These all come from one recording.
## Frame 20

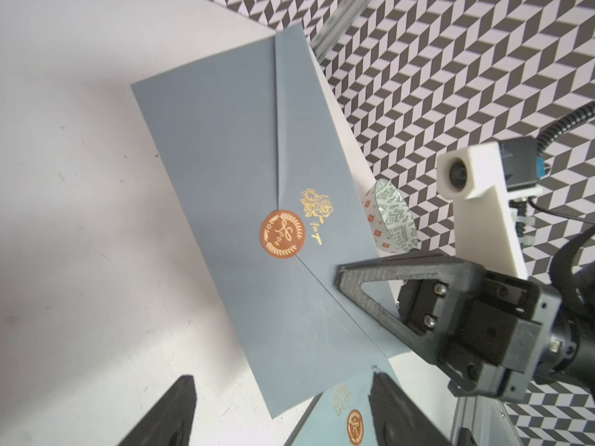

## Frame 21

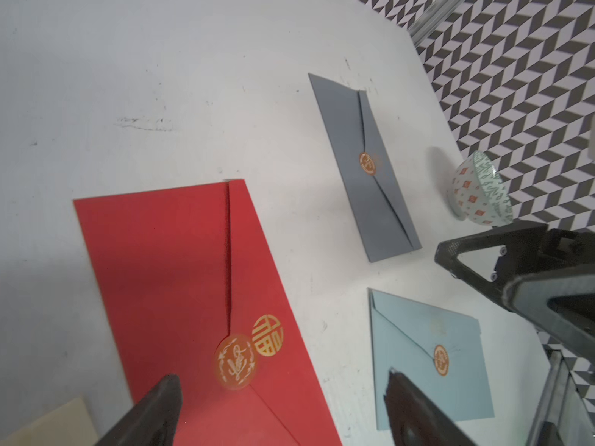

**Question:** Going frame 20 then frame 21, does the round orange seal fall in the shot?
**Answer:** yes

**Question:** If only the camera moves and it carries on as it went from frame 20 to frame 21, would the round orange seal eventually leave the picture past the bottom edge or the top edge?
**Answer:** the bottom edge

